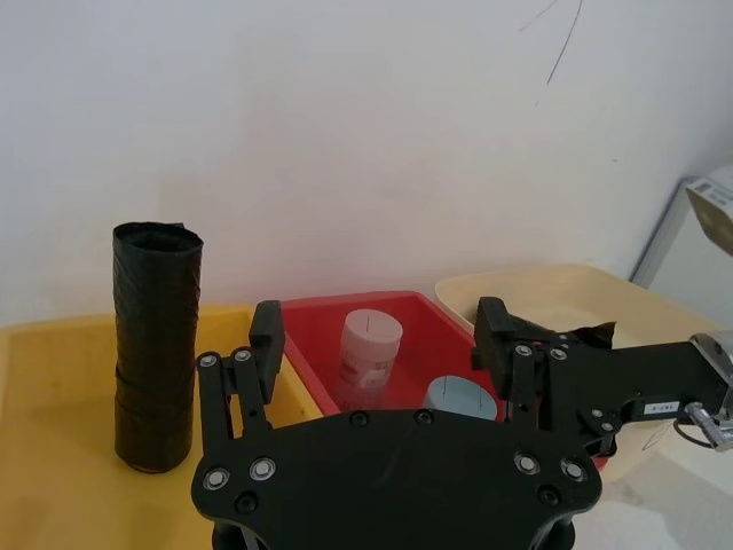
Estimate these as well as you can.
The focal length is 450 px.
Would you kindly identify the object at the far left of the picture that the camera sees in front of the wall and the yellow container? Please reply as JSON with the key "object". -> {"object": "black cylindrical roll"}
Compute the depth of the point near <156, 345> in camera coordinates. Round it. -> About 26 centimetres.
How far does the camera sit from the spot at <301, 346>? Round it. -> About 45 centimetres.
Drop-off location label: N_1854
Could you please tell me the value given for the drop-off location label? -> The drop-off location label is N_1854.
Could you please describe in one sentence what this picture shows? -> A black robot gripper is in front of a few coloured containers by a pale wall, with a dark roll and some lidded jars among them.
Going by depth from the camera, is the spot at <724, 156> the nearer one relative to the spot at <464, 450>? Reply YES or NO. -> NO.
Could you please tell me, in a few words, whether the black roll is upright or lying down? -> It is standing upright.
